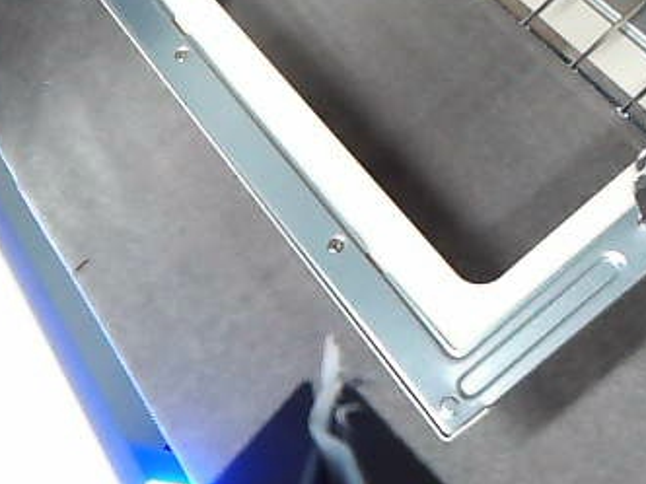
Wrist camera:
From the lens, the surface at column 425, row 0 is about forty centimetres away.
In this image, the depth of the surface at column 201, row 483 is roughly thirty-eight centimetres.
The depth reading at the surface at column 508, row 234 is thirty-six centimetres.
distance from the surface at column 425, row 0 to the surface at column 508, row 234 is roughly twelve centimetres
